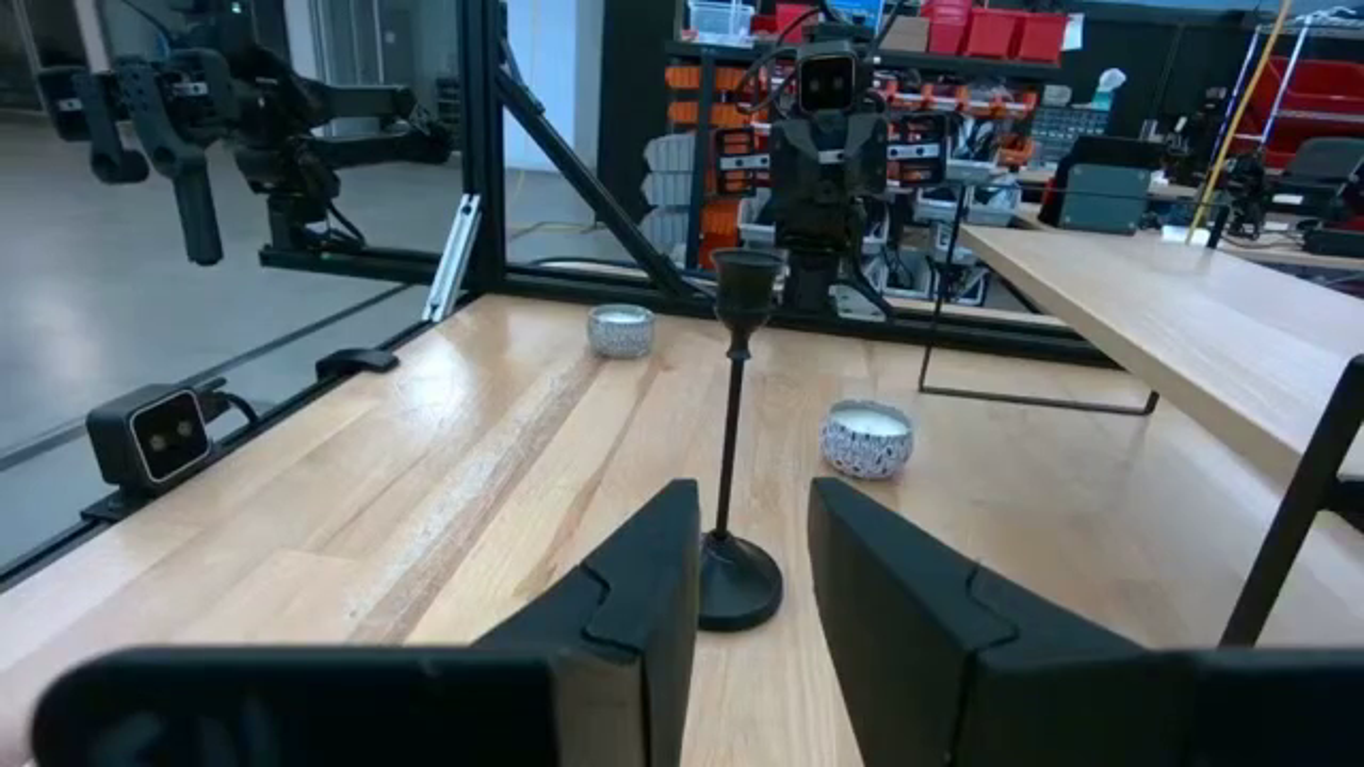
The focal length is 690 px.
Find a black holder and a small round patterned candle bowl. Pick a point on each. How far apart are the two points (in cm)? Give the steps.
Black holder: at (740, 574), depth ~ 34.5 cm
Small round patterned candle bowl: at (868, 429), depth ~ 45.1 cm
Gap in the image plane ~ 11.3 cm
Depth gap = 45.1 - 34.5 = 10.6 cm
Total distance = sqrt(gap in the image plane**2 + depth gap**2) = sqrt(11.3**2 + 10.6**2) = 15.5 cm
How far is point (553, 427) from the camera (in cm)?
49.5
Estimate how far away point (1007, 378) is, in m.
0.656
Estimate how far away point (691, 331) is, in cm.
71.2
